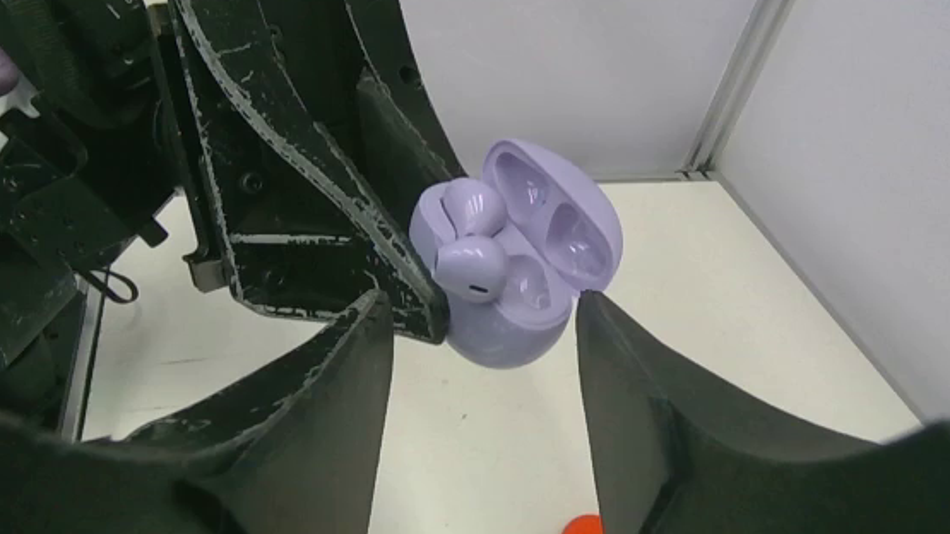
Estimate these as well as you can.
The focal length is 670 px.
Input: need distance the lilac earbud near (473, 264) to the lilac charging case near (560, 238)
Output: 24 mm.
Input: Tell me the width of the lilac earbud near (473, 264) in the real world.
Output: 16 mm.
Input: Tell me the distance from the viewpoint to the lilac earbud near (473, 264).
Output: 146 mm.
